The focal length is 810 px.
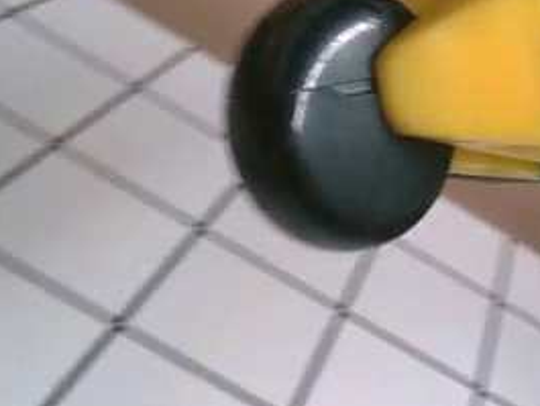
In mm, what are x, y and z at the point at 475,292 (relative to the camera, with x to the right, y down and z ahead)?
(149, 65, 568)

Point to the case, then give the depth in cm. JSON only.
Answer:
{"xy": [333, 121], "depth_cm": 14.0}

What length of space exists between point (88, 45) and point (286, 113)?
501mm

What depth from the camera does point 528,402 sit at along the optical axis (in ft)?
1.629

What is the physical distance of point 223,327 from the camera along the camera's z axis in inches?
17.68

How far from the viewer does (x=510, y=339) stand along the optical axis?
0.540 meters

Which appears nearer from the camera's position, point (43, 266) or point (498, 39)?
point (498, 39)

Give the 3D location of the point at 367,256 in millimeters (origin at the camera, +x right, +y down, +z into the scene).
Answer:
(68, 36, 550)

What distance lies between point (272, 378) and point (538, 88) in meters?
0.318

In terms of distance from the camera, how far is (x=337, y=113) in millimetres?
140

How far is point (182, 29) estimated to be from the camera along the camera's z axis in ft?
2.407

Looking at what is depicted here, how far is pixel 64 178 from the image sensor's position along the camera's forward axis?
49.3 cm

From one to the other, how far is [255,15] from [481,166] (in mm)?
544

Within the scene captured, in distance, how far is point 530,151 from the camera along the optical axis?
6.01 inches

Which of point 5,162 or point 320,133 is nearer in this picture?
point 320,133

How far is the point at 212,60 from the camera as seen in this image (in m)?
0.668

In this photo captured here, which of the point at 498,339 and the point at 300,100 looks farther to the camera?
the point at 498,339

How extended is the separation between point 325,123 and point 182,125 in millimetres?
449
